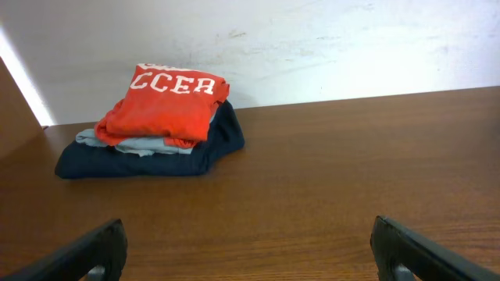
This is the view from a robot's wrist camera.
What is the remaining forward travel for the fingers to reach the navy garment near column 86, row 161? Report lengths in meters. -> 0.282 metres
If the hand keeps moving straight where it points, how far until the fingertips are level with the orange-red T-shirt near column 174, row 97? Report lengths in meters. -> 0.339 metres
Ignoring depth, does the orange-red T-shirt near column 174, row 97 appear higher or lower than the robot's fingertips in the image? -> higher
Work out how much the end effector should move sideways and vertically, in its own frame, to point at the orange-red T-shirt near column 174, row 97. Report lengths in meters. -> 0.127 metres to the left, then 0.049 metres down
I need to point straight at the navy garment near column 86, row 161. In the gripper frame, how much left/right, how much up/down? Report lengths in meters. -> 0.268 metres to the left, then 0.138 metres down
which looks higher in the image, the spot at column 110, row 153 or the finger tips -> the spot at column 110, row 153
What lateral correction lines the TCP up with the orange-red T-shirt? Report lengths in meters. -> 0.127 metres to the left
